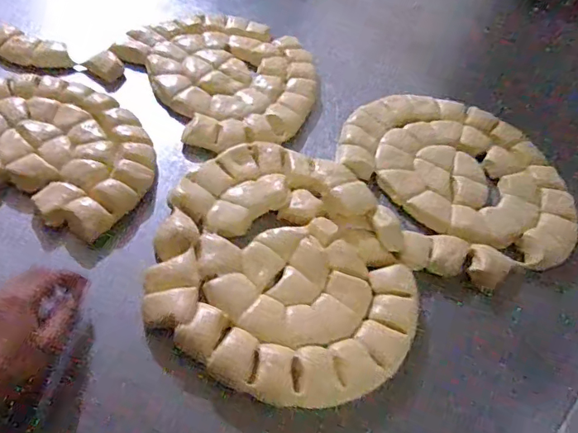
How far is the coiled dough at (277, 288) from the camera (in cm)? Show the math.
Edge pixels: (142, 297), (419, 297)
Real size: about 29.4 cm
Apparent size = 419 - 142 = 277 px
Focal length: about 470 px
Distance = focal length * real size / apparent size = 470 * 29.4 / 277 = 49.9 cm
